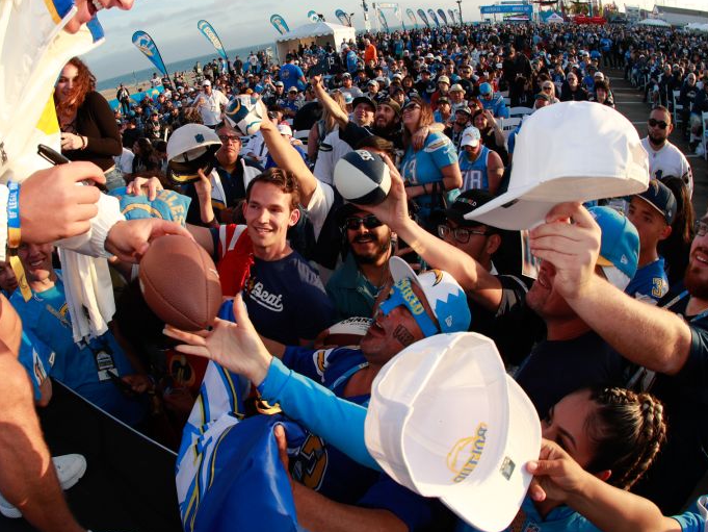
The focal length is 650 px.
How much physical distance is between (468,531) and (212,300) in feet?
3.09

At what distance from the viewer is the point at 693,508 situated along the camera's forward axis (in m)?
1.93

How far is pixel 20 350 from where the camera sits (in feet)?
7.86

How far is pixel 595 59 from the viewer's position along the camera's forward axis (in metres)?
14.3

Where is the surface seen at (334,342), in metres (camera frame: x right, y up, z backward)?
(-0.08, -0.30, -2.64)

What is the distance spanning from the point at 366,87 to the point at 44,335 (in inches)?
391

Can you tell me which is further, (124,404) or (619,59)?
(619,59)

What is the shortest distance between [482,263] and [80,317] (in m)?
2.01

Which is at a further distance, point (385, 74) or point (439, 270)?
point (385, 74)

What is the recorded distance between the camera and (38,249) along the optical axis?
278 centimetres

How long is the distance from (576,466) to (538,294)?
0.88 m

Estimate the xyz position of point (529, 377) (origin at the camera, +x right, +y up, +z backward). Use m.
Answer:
(0.57, -0.36, -2.22)

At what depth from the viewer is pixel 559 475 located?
1476 mm

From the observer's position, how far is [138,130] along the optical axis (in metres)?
10.8

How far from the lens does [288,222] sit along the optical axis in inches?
117

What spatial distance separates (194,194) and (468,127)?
280 centimetres

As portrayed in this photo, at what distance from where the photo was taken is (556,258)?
1533mm

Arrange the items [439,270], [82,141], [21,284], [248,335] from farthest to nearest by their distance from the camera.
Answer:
[82,141] > [21,284] > [439,270] > [248,335]

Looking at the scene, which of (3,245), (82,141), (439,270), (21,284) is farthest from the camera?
(82,141)

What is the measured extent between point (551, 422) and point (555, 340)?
0.52 metres

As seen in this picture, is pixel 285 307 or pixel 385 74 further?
pixel 385 74

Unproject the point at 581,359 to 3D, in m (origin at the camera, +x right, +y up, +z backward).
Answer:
(0.71, -0.29, -2.14)

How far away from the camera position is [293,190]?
10.0 ft
